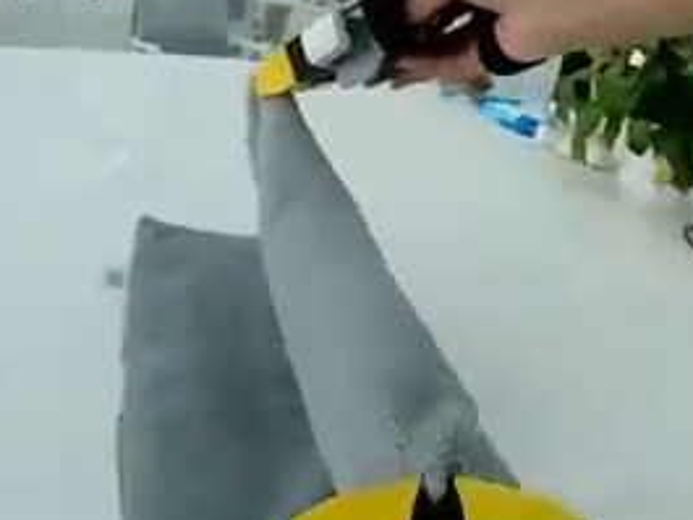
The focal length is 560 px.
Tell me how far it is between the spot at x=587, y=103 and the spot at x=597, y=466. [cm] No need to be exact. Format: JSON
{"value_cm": 68}
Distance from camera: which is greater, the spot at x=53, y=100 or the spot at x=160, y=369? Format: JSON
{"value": "spot at x=53, y=100"}
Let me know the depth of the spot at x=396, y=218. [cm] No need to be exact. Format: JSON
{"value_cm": 57}
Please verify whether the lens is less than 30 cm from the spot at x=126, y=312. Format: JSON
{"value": false}
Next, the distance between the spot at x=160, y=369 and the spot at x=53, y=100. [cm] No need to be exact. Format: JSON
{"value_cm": 57}
